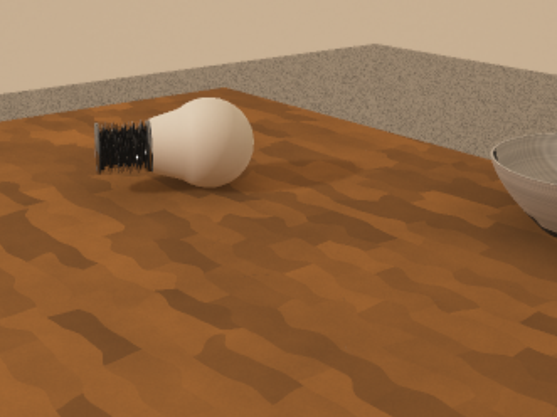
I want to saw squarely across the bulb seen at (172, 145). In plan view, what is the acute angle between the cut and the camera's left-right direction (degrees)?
78°

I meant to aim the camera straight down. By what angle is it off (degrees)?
71°

